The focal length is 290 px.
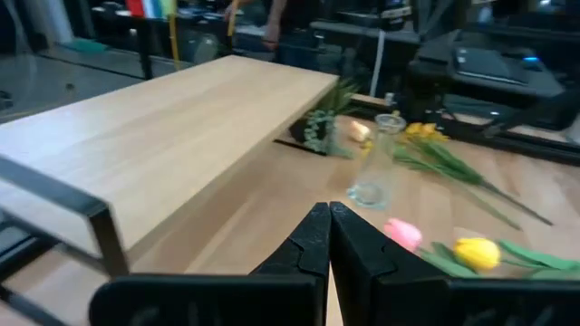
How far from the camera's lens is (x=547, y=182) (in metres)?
0.527

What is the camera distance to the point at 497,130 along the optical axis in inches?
23.90

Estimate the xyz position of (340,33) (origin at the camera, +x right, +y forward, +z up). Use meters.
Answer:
(0.162, 0.992, 0.448)

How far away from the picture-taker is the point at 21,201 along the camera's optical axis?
167mm

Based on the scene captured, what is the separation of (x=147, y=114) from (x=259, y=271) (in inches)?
10.52

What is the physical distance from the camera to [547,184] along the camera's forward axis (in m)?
0.521

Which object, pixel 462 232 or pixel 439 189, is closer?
pixel 462 232

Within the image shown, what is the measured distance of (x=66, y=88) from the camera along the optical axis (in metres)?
2.775

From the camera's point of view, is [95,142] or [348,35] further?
[348,35]

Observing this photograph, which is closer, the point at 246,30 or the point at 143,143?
the point at 143,143

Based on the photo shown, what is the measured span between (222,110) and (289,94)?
3.80 inches

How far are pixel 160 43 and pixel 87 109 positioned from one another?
11.744ft

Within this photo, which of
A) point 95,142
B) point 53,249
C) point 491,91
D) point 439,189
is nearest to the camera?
point 95,142

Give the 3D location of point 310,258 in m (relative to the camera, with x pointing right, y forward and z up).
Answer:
(0.004, 0.065, -0.020)

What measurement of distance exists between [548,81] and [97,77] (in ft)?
12.132

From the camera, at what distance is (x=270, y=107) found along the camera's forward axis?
0.324 meters

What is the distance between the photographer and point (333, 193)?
443 mm

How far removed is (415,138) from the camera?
0.569 m

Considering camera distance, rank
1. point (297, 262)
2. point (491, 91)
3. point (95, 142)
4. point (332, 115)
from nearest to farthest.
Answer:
point (297, 262) < point (95, 142) < point (332, 115) < point (491, 91)

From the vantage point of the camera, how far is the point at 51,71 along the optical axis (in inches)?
123.58

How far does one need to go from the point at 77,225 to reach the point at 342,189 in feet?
1.163

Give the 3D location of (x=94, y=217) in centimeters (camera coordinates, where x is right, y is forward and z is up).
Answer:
(-8.4, 12.3, -2.2)

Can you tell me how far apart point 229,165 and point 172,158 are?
0.143 ft
